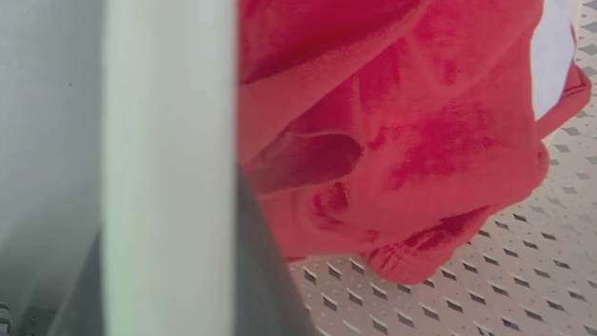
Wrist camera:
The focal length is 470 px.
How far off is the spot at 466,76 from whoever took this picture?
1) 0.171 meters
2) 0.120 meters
1

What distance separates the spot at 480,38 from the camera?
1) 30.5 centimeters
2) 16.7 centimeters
2

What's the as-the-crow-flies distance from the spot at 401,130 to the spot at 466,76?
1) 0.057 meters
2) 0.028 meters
2

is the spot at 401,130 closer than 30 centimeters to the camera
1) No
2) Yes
2

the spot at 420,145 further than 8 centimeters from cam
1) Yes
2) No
1

